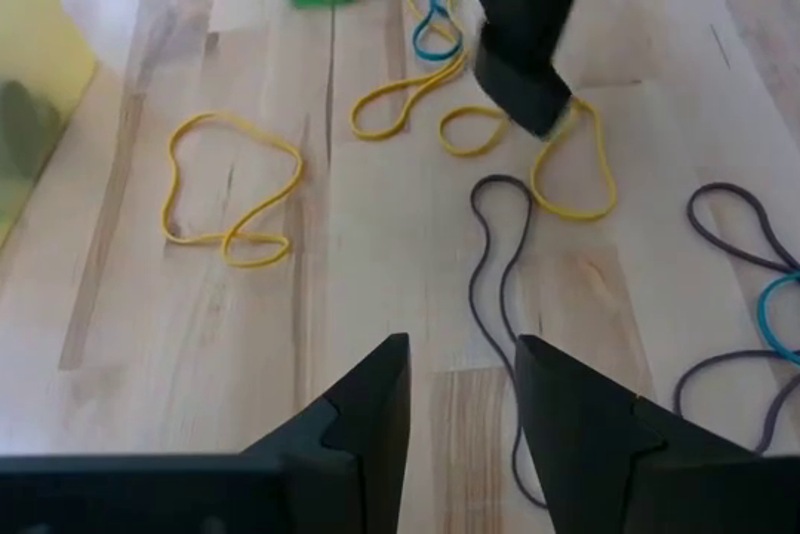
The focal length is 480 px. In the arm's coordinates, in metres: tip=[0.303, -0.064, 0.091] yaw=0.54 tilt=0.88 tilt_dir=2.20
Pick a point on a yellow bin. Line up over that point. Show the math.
Yellow bin: pixel (17, 51)
Going straight down, the gripper lands at: (472, 435)
Gap right in the picture ≈ -0.238 m
Gap up in the picture ≈ 0.198 m
Picture right, in the arm's axes = (cos(yaw), sin(yaw)) = (cos(0.54), sin(0.54)) = (0.858, 0.514)
Picture up, in the arm's axes = (-sin(yaw), cos(yaw)) = (-0.514, 0.858)
Move = gap right · picture right + gap up · picture up = -0.238 · (0.858, 0.514) + 0.198 · (-0.514, 0.858) = (-0.306, 0.048) m
Goal = tip + move = (0.303, -0.064) + (-0.306, 0.048) = (-0.003, -0.016) m
Length of the move = √((-0.306)² + 0.048²) = 0.310 m
Lined up already (within 0.02 m)? 0.310 ≥ 0.02, so no
